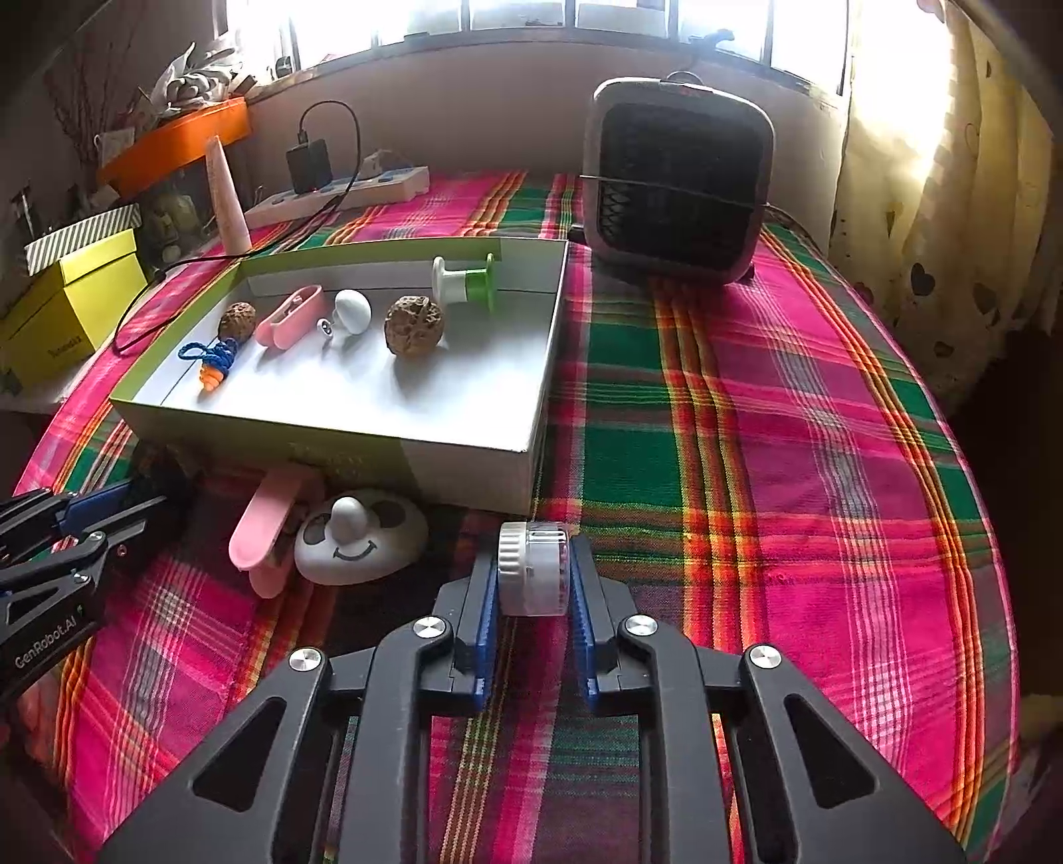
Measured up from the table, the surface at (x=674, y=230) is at 4 cm.
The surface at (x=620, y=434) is 0 cm above the table.
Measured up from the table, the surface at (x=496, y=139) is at 4 cm.
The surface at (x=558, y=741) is 0 cm above the table.
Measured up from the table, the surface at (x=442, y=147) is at 4 cm.
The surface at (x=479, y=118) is 8 cm above the table.
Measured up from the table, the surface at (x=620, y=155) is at 8 cm.
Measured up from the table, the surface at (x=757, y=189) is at 8 cm.
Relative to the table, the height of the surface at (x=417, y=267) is 2 cm.
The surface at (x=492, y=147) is 3 cm above the table.
